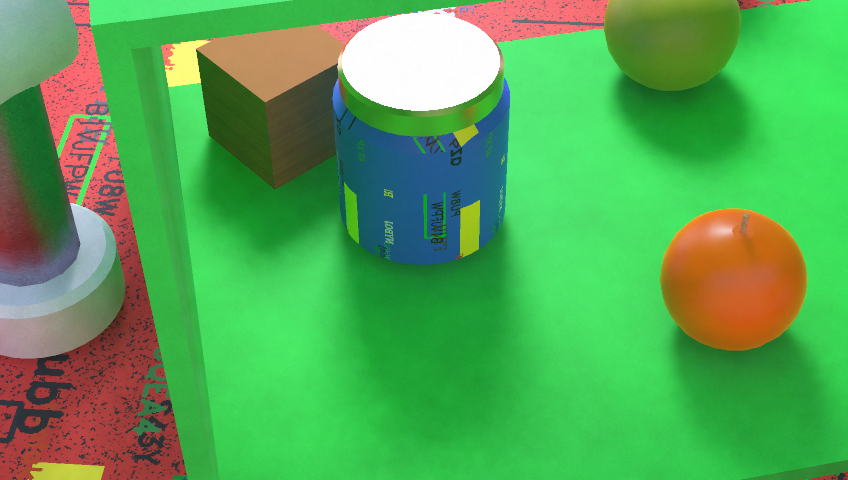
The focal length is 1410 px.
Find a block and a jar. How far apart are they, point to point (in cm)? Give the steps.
Block: at (272, 99), depth ≈ 67.3 cm
Jar: at (421, 138), depth ≈ 61.6 cm
Offset in the image plane ≈ 7.5 cm
Depth offset = 67.3 − 61.6 = 5.7 cm
Distance = √(offset in the image plane² + depth offset²) = √(7.5² + 5.7²) = 9.4 cm
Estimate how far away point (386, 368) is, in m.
0.628
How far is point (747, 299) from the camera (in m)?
0.594
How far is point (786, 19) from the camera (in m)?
0.810
